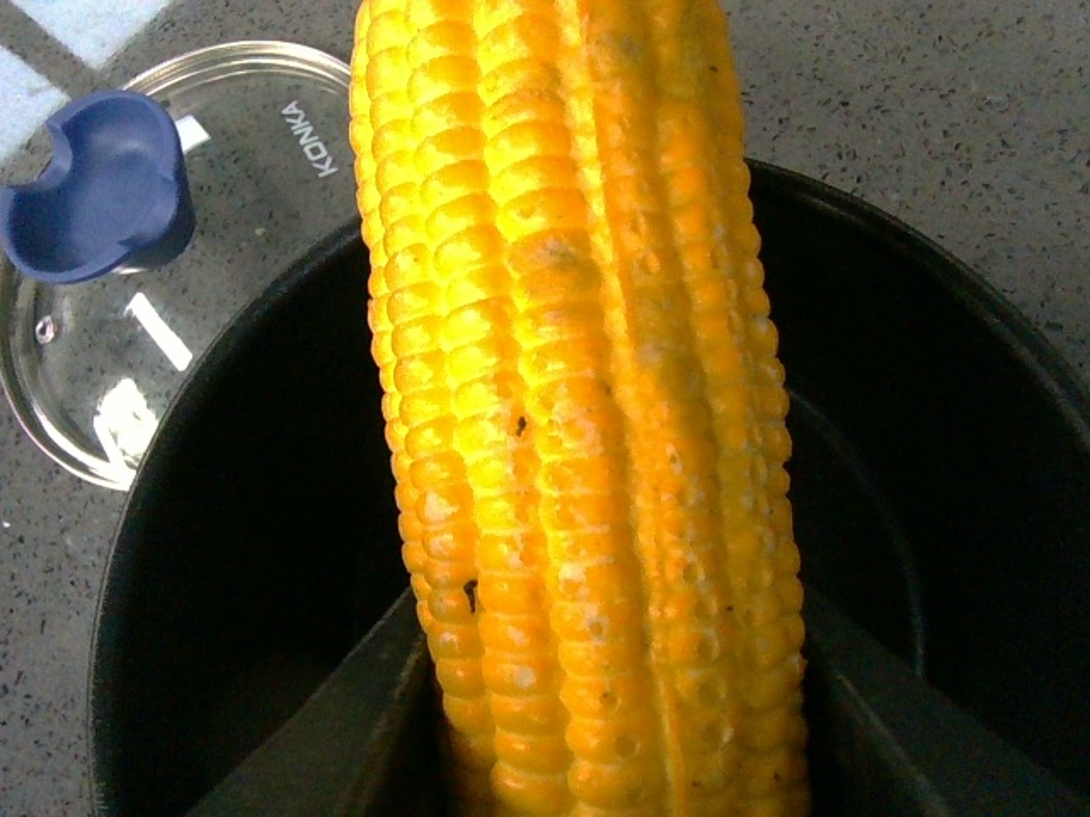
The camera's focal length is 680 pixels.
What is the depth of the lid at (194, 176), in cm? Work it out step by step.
Real span ≈ 15.3 cm
Endpoints: (9, 399), (304, 46)
Span in pixels = sqrt((304 - 9)^2 + (399 - 46)^2) = 460 px
Distance from the camera = focal length * real span / span in pixels = 680 * 15.3 / 460 = 22.6 cm
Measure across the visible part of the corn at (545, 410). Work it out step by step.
Real span ≈ 4.4 cm
Endpoints: (387, 427), (782, 387)
Span in pixels = sqrt((782 - 387)^2 + (427 - 387)^2) = 397 px
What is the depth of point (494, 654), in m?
0.07
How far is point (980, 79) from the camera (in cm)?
19.5
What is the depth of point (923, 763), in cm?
6.0
